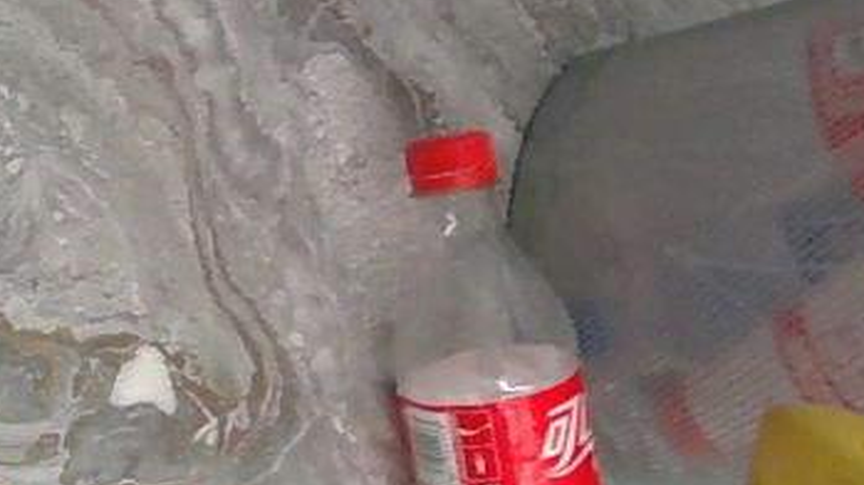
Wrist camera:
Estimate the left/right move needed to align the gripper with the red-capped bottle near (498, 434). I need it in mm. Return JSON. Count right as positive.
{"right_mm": 43}
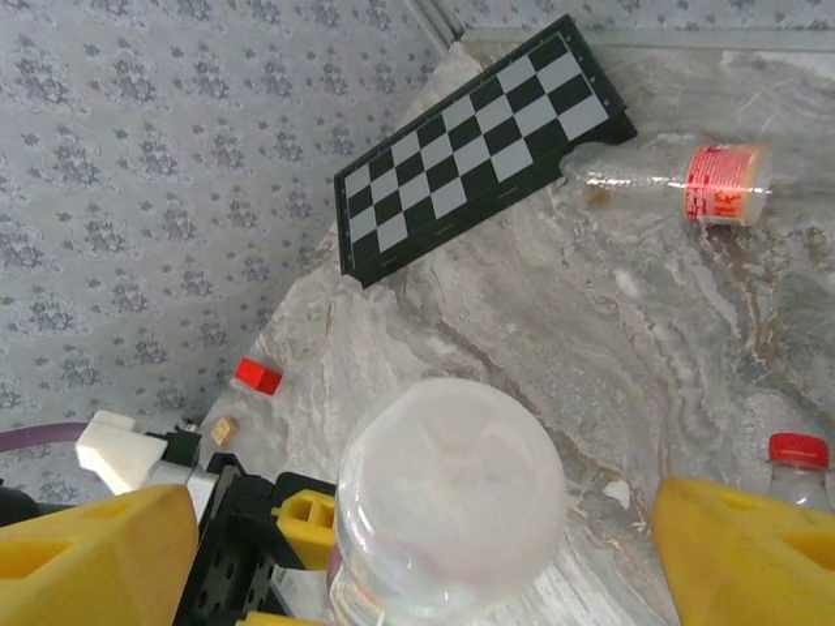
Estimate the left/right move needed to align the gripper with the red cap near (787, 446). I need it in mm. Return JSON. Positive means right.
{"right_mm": 222}
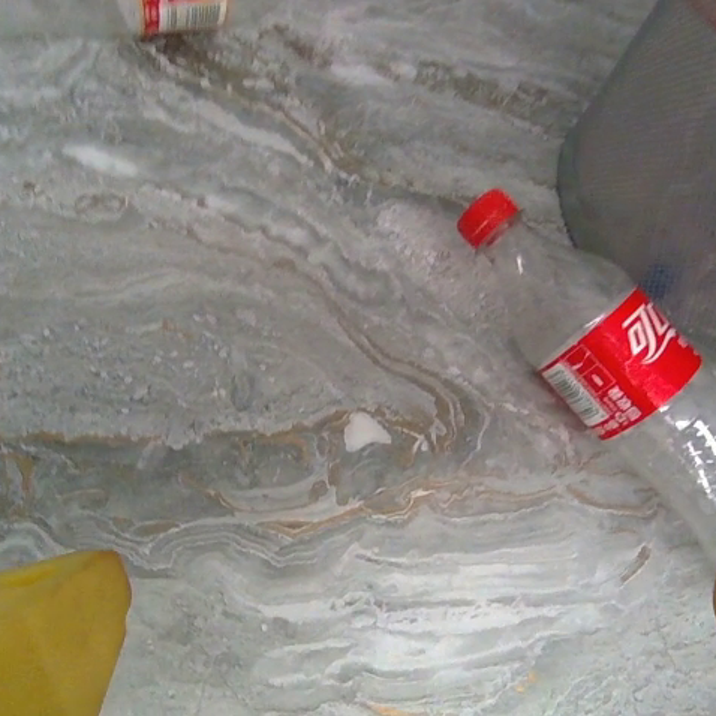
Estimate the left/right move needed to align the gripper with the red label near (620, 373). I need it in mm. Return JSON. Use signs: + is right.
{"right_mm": 90}
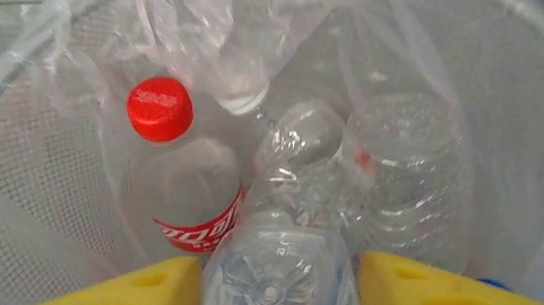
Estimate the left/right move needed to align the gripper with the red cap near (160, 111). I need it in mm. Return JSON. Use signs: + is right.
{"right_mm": -55}
